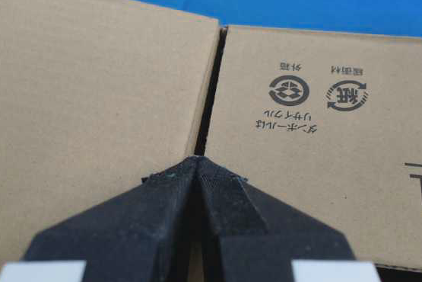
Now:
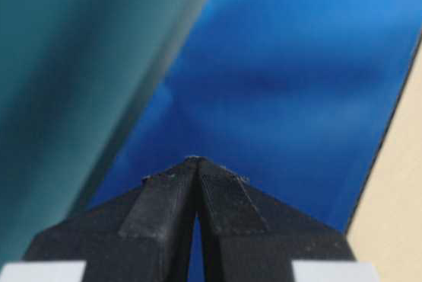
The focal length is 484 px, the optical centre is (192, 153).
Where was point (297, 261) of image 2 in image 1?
on the gripper
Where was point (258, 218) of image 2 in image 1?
on the gripper
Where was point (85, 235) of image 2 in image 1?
on the gripper
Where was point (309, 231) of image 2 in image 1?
on the gripper
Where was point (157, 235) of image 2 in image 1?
on the gripper
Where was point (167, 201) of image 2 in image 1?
on the gripper
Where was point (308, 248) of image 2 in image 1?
on the gripper
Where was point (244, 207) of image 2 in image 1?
on the gripper
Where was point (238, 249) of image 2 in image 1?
on the gripper
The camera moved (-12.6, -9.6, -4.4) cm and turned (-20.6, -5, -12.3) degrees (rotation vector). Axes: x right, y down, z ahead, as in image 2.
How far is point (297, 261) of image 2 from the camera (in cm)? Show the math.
In image 1: it moves with the camera, so can't triangulate
Depth by eye ≈ 7.4 cm
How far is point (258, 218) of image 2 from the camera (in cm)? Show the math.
In image 1: it moves with the camera, so can't triangulate
Depth by eye ≈ 9.0 cm
